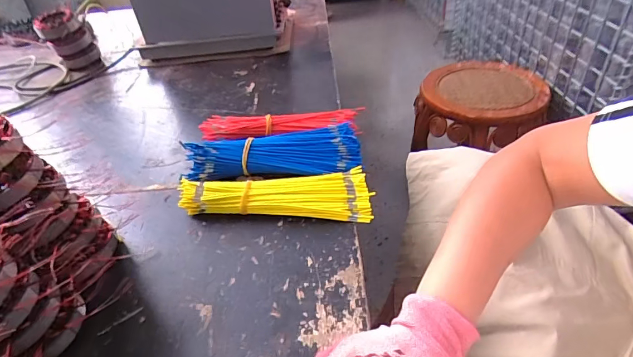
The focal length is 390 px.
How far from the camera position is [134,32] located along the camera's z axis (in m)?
1.04

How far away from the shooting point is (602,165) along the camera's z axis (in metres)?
0.30

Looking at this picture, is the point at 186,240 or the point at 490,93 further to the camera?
the point at 490,93

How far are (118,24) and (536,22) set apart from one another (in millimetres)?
1145

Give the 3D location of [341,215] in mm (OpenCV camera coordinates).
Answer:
(30, 44, 465)

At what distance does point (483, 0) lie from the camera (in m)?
1.31

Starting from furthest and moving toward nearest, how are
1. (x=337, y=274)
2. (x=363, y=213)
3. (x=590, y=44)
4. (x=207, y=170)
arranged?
(x=590, y=44)
(x=207, y=170)
(x=363, y=213)
(x=337, y=274)

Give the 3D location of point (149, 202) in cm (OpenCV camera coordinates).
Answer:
(-22.7, 3.3, 52.7)

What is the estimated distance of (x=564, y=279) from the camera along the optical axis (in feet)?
1.38

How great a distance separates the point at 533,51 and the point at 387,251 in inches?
27.01

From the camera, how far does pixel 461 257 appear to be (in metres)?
0.31

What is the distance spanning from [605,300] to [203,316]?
41.9cm

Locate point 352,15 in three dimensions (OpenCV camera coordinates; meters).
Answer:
(0.231, -1.029, 2.457)

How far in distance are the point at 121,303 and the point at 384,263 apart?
0.81m

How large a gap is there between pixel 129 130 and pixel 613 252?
72.5 cm

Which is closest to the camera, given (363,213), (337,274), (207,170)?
(337,274)

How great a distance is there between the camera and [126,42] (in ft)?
3.44

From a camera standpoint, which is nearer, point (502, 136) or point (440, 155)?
point (440, 155)

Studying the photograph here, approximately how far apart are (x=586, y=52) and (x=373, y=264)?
726mm

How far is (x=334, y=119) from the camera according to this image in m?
0.60

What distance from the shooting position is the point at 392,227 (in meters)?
1.20

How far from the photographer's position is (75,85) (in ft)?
2.76

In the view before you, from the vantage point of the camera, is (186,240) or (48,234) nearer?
(48,234)
